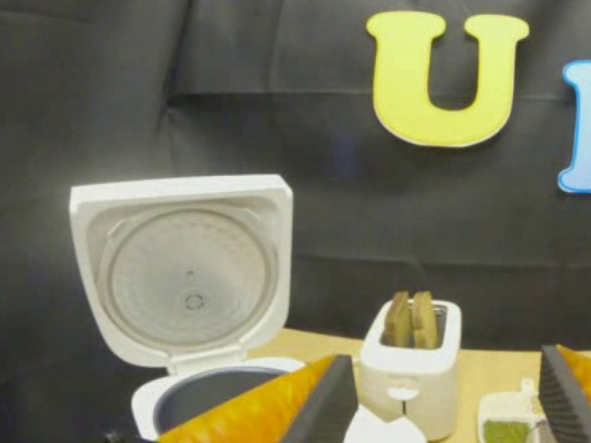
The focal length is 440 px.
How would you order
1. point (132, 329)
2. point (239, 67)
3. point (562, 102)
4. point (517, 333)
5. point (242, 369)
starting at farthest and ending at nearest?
point (239, 67) > point (517, 333) > point (562, 102) > point (242, 369) > point (132, 329)

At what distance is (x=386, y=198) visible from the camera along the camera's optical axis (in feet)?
3.01

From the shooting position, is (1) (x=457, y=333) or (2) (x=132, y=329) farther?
(1) (x=457, y=333)

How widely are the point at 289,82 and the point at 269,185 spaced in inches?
21.83

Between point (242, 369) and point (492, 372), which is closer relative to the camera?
point (242, 369)

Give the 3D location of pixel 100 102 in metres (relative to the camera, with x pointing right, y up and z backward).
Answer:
(-0.473, 0.280, -0.889)

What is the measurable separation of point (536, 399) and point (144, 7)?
1.28 m

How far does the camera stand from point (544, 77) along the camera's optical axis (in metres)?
0.74

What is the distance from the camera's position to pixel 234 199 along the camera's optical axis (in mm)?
483

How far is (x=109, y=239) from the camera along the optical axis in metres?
0.42

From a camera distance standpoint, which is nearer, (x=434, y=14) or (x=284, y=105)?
(x=434, y=14)

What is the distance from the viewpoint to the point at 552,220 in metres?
0.79

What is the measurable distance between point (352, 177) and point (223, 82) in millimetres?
424

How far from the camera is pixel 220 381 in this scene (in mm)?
537

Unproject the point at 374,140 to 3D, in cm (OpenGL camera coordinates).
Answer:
(16.8, 20.1, -90.6)

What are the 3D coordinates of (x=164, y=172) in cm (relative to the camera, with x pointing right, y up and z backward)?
(-34.7, 13.1, -107.8)

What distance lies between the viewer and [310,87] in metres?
0.94

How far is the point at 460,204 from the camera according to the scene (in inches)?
33.92

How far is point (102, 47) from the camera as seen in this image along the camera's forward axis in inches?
33.72

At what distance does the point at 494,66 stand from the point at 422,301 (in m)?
0.58

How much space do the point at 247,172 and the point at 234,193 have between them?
1.853 feet

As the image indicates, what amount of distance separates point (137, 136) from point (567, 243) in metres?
1.04

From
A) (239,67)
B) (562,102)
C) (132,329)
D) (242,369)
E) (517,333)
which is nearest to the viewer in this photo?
(132,329)
